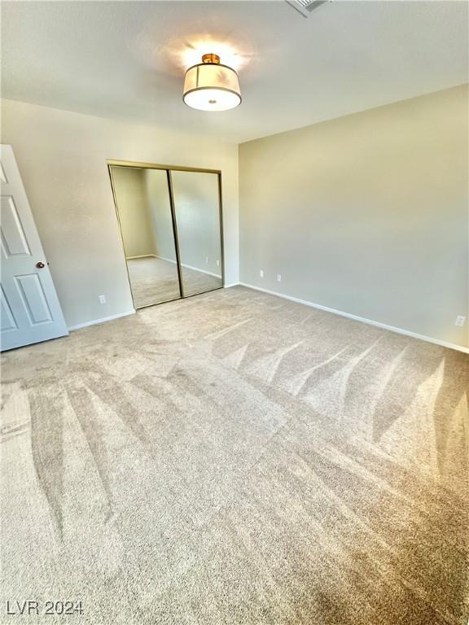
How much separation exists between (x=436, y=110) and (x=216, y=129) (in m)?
2.45

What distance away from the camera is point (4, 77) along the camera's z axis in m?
1.88

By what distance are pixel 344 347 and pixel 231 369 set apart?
133cm

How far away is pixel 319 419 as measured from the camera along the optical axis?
180 centimetres

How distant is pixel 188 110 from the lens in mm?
2570

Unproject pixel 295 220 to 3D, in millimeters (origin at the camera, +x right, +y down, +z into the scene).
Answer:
(931, -1400, 3662)

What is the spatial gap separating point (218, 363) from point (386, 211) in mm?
2553

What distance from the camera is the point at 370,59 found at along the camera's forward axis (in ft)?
5.62

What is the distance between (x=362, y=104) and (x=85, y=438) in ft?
12.8

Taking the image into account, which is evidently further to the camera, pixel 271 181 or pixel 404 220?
pixel 271 181

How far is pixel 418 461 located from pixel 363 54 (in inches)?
107

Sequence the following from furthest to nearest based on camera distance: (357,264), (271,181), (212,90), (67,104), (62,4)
(271,181)
(357,264)
(67,104)
(212,90)
(62,4)

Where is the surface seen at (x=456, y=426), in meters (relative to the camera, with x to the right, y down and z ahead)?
(1.58, 0.82, 1.72)

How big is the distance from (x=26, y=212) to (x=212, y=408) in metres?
2.67

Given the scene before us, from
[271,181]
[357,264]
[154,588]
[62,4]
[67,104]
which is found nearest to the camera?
[154,588]

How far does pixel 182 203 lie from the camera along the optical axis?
3799mm

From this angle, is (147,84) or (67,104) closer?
(147,84)

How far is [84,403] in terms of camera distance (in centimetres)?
196

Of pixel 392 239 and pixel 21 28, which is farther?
pixel 392 239

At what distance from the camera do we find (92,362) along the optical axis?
247 cm

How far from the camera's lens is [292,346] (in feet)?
9.02

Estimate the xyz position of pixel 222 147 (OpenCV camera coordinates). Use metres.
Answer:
(-0.19, -2.70, 3.96)

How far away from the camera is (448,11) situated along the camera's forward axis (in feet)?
4.24
